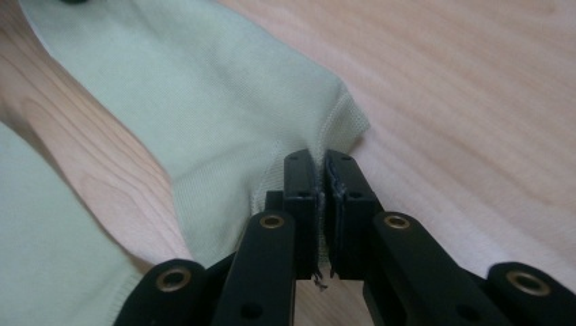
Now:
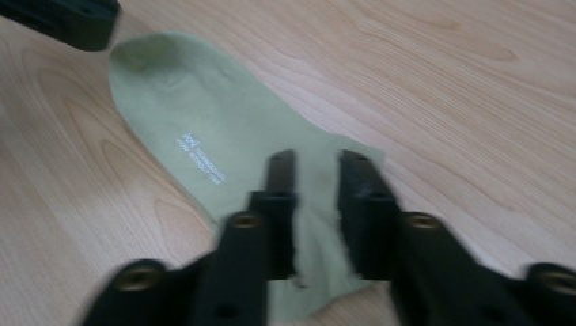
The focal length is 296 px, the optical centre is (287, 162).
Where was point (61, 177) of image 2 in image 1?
out of view
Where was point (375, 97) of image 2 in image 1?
[374, 54]
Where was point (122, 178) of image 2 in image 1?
[44, 145]
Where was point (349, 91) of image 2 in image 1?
[341, 46]
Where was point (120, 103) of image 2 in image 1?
[49, 52]
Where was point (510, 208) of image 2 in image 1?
[544, 201]
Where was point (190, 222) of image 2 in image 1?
[124, 204]
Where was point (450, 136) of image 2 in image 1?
[468, 106]
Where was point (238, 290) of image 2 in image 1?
on the gripper
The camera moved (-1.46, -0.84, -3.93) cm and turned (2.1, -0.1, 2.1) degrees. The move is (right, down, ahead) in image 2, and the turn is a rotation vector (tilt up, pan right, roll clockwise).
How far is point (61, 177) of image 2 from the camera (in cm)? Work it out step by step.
Same point in image 1: out of view, so can't triangulate
Depth ≈ 17.9 cm
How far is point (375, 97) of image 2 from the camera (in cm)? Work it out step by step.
Same point in image 1: (374, 54)
Lens distortion: small
With the camera's turn undone = (374, 54) rotated by (-2.1, 0.1, -2.1) degrees = (370, 63)
Shift in y = 63 - 97 = -34 px
Pixels from centre = 63 - 162 = -99 px
Depth = (focal length * move down - pixels from centre * move ahead) / shift = (296 * (-0.84) - (-99) * (-3.93)) / (-34) = (-248.64 - 389.07) / (-34) = -637.71 / (-34) = 18.8 cm
